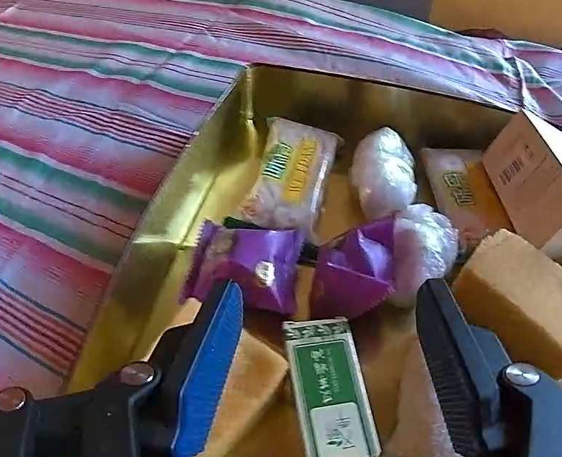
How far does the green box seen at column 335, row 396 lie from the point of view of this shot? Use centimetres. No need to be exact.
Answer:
The green box seen at column 335, row 396 sits about 18 cm away.
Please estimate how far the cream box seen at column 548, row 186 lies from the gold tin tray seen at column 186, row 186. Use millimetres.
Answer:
About 215 mm.
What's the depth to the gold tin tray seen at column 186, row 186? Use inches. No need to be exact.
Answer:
Roughly 10 in.
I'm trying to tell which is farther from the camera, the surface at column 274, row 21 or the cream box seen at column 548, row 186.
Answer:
The surface at column 274, row 21 sits farther back.
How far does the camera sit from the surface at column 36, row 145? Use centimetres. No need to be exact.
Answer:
33 cm from the camera.
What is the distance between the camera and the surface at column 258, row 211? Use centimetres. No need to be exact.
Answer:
Its depth is about 27 cm.
